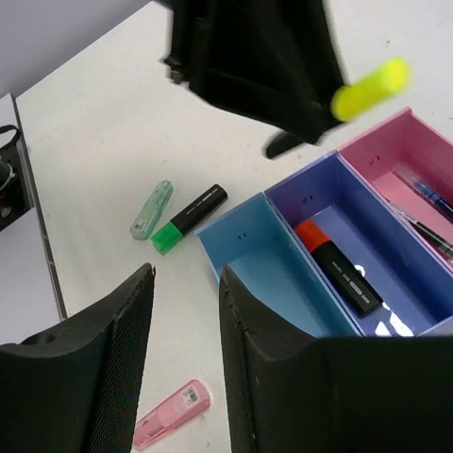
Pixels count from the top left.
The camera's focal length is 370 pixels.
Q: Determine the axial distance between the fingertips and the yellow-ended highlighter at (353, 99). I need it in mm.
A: 95 millimeters.
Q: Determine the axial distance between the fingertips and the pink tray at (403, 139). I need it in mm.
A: 208 millimeters.
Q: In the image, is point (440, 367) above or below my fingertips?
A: Below.
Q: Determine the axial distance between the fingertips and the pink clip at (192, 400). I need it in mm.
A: 11 millimeters.
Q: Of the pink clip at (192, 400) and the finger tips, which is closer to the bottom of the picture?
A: The pink clip at (192, 400).
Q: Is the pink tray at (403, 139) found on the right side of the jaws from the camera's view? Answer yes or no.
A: Yes.
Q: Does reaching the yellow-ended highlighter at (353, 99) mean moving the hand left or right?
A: Right.
